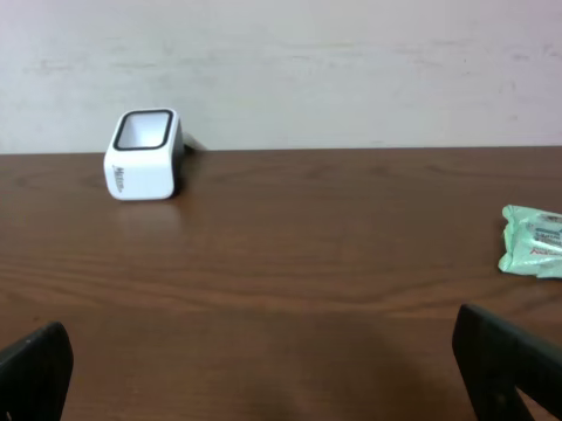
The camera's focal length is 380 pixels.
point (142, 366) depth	0.276 m.
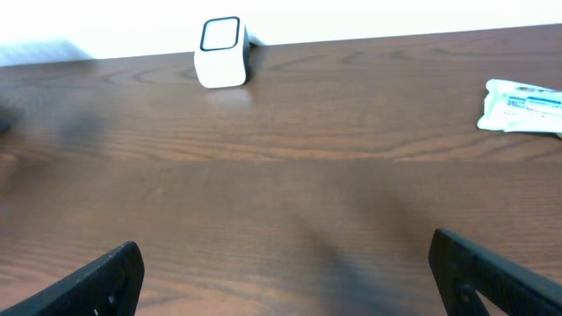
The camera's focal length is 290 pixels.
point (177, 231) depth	0.326 m.
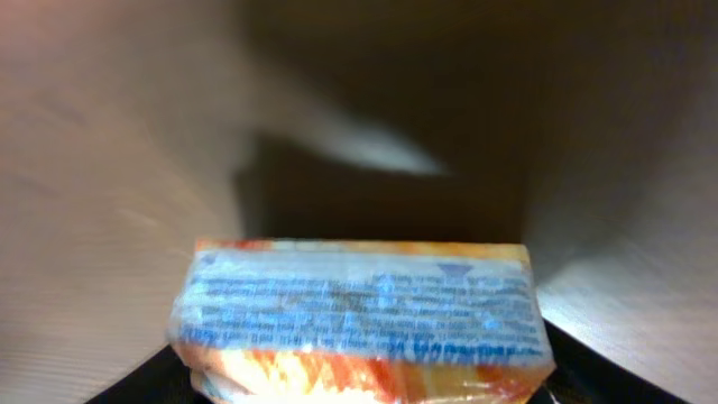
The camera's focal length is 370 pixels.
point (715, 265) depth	0.074 m.
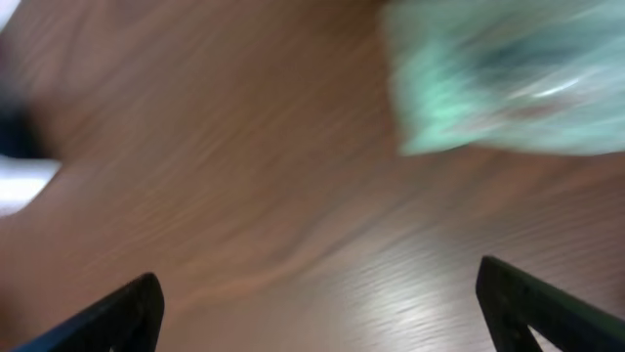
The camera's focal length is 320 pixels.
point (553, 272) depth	0.168 m.
